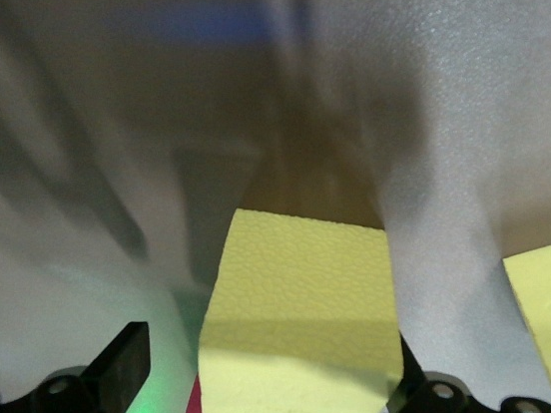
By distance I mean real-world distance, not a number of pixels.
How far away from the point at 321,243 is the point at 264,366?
48 millimetres

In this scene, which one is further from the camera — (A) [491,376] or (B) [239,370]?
(A) [491,376]

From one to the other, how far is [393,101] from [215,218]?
81 mm

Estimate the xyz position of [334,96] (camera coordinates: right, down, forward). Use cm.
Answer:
(1.8, -3.4, 11.7)

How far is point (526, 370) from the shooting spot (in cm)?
19.7

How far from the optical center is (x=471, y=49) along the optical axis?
10.3cm

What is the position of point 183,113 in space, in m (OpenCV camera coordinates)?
(-0.030, -0.031, 0.127)

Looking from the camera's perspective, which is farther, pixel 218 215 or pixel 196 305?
pixel 196 305

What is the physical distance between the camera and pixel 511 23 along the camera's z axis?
97 mm

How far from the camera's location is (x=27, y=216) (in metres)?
0.17

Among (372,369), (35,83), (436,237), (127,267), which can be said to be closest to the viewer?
(372,369)

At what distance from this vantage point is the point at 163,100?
125 millimetres

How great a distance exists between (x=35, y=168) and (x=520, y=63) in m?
0.17

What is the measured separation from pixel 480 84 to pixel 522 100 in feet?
0.05

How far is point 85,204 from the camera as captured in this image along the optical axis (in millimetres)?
160

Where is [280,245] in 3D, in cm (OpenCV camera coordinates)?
(0.2, 1.4, 13.8)

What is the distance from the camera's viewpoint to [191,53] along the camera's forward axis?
11.4 cm

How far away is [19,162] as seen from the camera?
0.15m

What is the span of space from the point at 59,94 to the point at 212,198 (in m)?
0.06

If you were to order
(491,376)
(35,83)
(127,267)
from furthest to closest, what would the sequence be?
(491,376)
(127,267)
(35,83)

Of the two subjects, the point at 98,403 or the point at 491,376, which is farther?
the point at 491,376

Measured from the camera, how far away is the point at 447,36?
0.333ft

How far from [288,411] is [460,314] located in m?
0.10
